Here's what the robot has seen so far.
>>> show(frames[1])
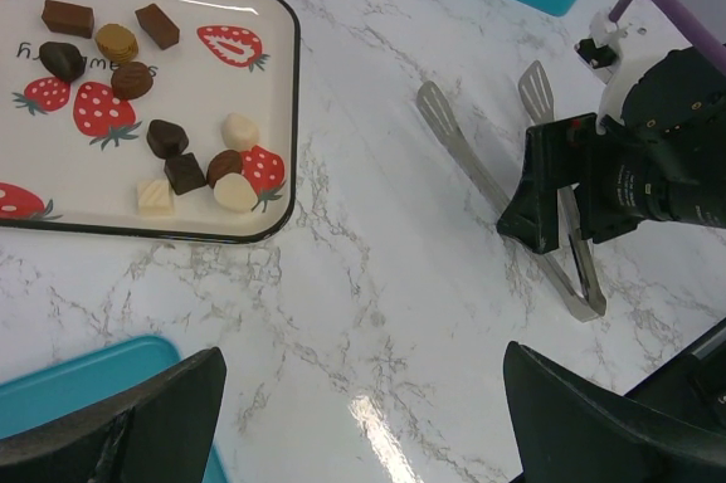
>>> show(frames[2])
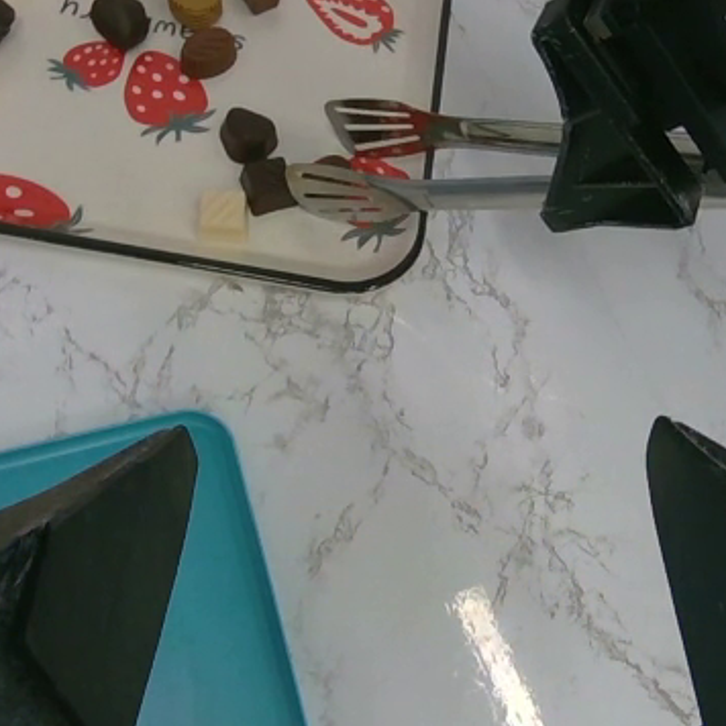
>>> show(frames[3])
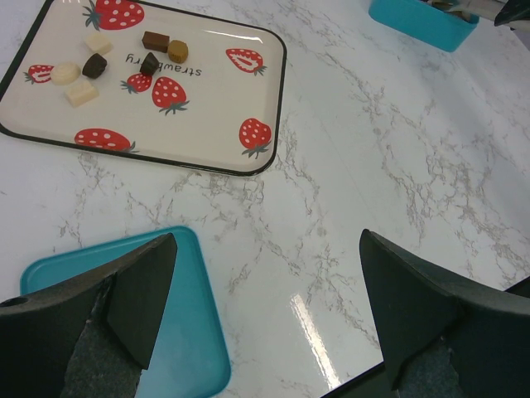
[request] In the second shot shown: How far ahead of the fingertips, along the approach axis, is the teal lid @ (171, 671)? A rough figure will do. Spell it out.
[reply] thirty-one millimetres
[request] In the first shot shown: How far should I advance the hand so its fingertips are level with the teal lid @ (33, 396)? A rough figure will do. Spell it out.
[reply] seventy-eight millimetres
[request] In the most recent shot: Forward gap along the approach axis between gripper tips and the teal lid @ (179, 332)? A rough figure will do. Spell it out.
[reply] thirty-one millimetres
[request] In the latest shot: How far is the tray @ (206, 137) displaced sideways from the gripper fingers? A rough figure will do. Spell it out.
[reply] left: eighty-three millimetres
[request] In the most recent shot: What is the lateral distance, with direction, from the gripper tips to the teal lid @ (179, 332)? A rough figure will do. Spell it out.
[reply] left: ninety-five millimetres
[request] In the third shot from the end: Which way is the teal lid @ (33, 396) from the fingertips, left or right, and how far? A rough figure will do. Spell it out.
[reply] left: two hundred twenty-four millimetres
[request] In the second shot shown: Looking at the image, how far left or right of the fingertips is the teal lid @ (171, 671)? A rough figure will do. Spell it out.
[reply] left: one hundred ten millimetres
